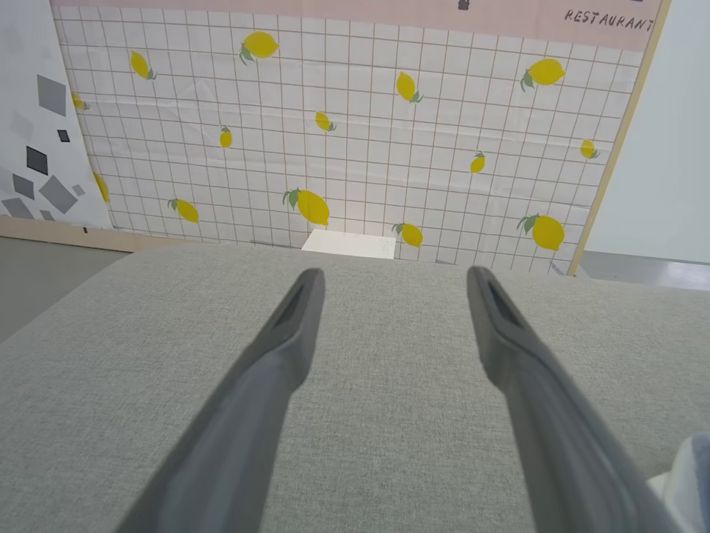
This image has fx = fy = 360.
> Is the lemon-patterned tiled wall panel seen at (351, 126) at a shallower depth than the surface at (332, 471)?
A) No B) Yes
A
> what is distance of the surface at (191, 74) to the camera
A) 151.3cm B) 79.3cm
B
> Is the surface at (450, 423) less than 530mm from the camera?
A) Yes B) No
A
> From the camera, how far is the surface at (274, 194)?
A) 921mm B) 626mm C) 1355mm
A
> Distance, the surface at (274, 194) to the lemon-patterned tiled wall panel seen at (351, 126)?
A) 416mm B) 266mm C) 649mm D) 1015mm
B
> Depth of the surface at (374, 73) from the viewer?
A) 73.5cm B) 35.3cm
A
